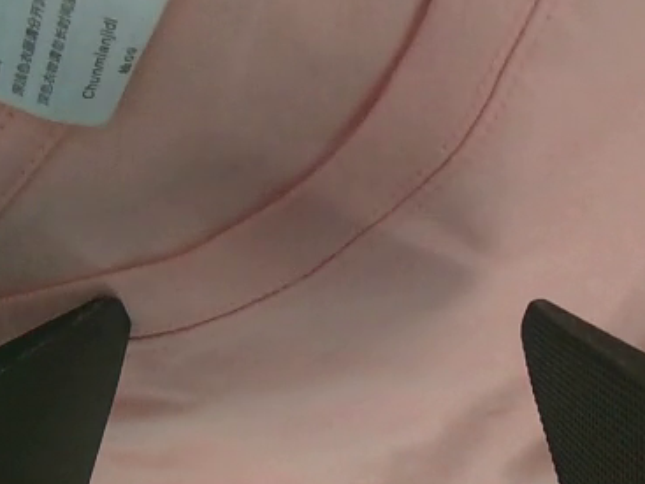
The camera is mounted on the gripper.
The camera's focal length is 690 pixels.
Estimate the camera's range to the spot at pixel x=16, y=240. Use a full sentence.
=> Along the camera's viewing axis, the spot at pixel x=16, y=240 is 135 mm out.
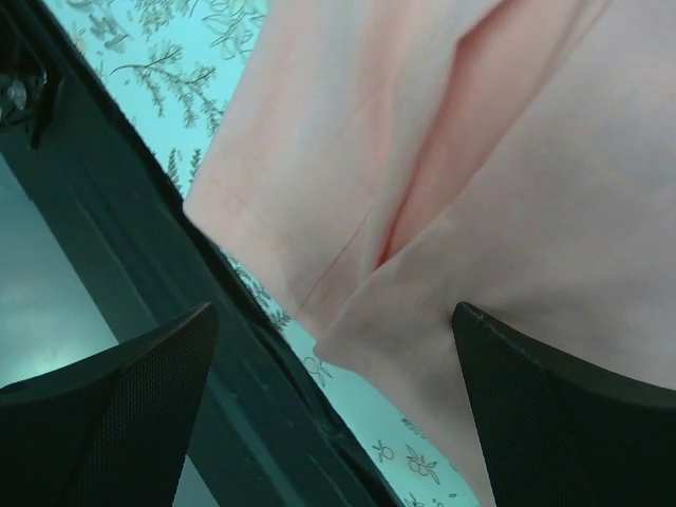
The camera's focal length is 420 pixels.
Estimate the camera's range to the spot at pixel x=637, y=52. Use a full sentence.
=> Along the camera's viewing axis, the spot at pixel x=637, y=52 is 108 mm out.
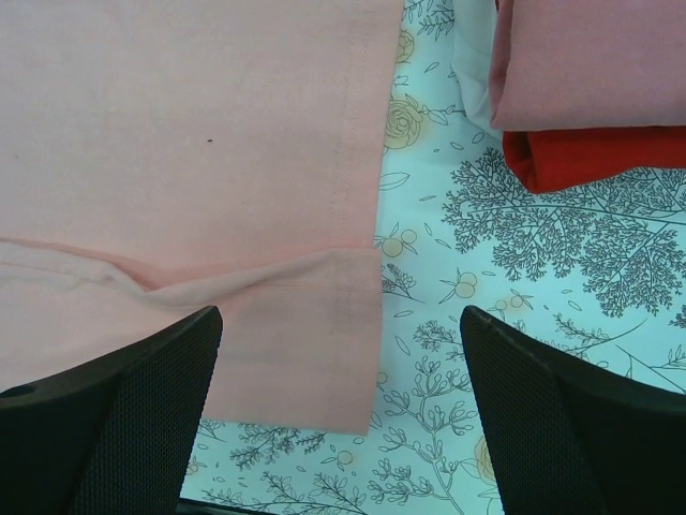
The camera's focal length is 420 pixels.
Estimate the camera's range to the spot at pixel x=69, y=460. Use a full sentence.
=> Along the camera's viewing axis, the spot at pixel x=69, y=460 is 69 mm out.
